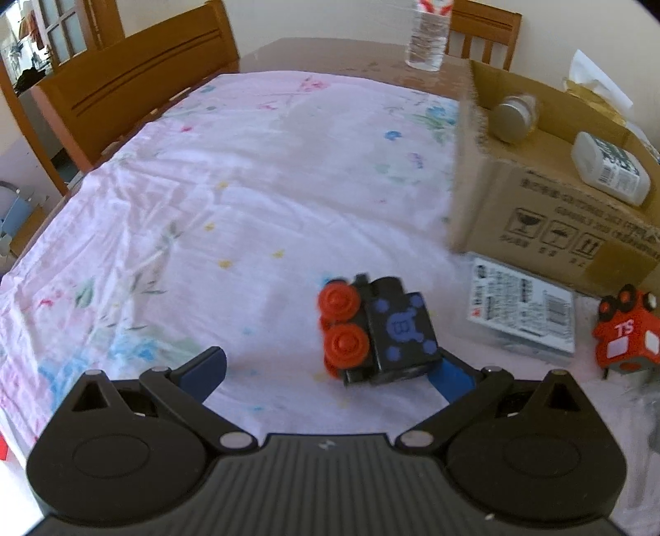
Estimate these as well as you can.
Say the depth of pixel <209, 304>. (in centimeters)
The distance between the lens and pixel <209, 304> is 16.8 centimeters.
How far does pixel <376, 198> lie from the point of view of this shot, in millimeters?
The z-distance from the camera to pixel <376, 198> is 213 millimeters.
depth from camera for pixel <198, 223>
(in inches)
Pixel <198, 223> sits 7.9 inches from the camera.
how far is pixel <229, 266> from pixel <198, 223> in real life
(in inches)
A string stretched from pixel <198, 223> to pixel <229, 266> would measure 1.9 inches.
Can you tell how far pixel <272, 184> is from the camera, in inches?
Along the camera's viewing axis, pixel <272, 184> is 8.7 inches out.
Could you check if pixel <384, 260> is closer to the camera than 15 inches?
Yep.
